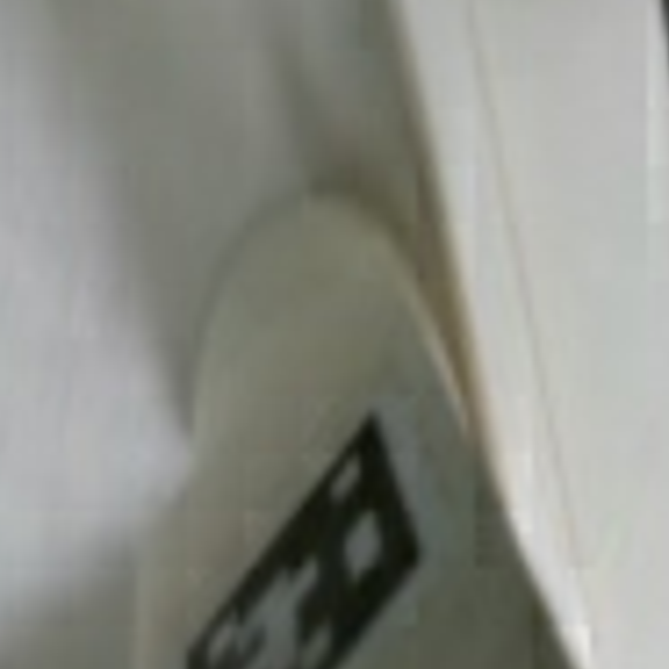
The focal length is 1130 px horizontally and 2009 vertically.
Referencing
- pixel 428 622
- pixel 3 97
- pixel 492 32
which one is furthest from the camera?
pixel 3 97

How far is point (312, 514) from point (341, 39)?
6.3cm

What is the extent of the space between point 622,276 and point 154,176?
0.193 ft

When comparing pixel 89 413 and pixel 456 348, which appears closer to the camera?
pixel 456 348

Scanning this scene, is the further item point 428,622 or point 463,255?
point 463,255

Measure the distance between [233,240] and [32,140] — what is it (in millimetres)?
25

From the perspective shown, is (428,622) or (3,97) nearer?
(428,622)

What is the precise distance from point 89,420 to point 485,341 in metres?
0.055

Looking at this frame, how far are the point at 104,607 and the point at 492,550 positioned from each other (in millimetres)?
91

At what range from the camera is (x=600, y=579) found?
0.129 m

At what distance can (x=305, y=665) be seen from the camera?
0.081 m

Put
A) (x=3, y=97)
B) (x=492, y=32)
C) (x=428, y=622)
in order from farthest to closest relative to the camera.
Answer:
(x=3, y=97) > (x=492, y=32) > (x=428, y=622)

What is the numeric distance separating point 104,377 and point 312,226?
1.16 inches

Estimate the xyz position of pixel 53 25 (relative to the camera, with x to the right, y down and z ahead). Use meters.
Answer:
(-0.034, -0.021, 0.141)

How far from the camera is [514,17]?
0.384ft

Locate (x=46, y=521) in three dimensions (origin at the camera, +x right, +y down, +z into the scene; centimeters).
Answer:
(-3.7, 1.4, 15.1)

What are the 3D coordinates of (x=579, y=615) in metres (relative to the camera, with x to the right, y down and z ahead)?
(0.028, 0.018, 0.130)

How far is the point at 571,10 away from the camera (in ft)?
0.385

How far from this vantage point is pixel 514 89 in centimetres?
11.8

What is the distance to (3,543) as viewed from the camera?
0.497 feet

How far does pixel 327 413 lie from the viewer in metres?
0.095

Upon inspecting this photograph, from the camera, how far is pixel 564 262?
0.401 ft

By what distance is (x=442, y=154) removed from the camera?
119 mm
